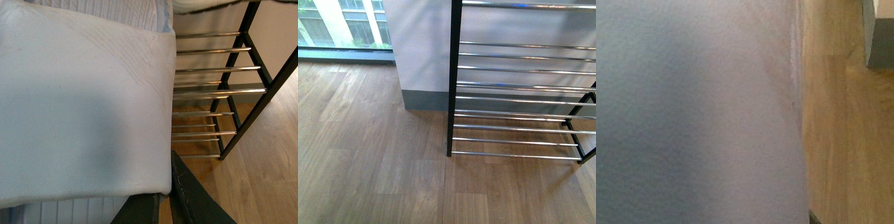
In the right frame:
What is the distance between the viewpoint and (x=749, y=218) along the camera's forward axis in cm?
6.7

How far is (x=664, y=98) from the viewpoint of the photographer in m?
0.07

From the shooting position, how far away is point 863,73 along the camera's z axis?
2.554 feet

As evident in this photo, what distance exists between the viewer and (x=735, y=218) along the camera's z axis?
66 mm

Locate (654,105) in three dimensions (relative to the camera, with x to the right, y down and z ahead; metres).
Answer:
(-0.013, -0.001, 0.064)

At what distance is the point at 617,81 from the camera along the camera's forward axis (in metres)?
0.06

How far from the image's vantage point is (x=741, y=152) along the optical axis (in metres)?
0.07

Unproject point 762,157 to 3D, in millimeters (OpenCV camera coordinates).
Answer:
(3, 7, 72)

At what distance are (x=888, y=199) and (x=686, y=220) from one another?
2.073 ft

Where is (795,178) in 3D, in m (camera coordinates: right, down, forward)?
(0.009, 0.011, 0.078)

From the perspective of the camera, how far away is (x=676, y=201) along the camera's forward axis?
0.06 m

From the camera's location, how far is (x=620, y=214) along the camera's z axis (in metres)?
0.06

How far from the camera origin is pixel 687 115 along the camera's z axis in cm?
6.6
